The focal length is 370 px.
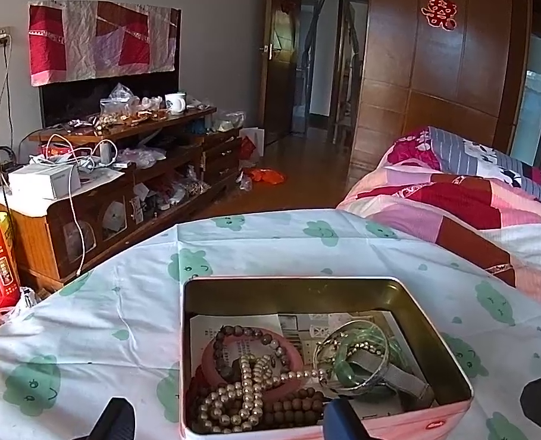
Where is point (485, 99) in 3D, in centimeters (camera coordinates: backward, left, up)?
(-254.1, -176.5, 109.8)

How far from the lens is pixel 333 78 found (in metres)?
4.79

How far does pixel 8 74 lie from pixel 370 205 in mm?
1374

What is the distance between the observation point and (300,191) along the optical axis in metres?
2.48

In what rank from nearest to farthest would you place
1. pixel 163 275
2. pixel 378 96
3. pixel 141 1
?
1. pixel 163 275
2. pixel 141 1
3. pixel 378 96

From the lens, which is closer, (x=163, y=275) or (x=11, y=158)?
(x=163, y=275)

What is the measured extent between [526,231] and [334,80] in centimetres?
446.6

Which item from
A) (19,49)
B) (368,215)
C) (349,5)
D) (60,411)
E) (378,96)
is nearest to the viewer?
(60,411)

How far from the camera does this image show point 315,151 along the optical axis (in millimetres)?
3676

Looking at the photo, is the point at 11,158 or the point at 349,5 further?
the point at 349,5

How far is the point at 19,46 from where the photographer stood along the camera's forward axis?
3.611ft

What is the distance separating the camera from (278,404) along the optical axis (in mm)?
209

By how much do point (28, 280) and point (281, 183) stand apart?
1.76m

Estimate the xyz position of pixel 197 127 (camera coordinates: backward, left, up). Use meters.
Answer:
(-1.861, 0.363, 0.498)

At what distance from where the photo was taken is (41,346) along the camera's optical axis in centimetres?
23.5

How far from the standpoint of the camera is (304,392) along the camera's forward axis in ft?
0.75

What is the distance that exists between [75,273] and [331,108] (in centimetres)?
435.4

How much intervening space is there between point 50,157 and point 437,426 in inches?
58.20

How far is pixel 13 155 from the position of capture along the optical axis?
121.5cm

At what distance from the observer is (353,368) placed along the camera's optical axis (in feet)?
0.82

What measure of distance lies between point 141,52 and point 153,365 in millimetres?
1722

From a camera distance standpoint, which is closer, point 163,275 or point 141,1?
point 163,275

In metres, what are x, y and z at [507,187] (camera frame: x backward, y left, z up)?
(-0.874, -0.660, 0.131)
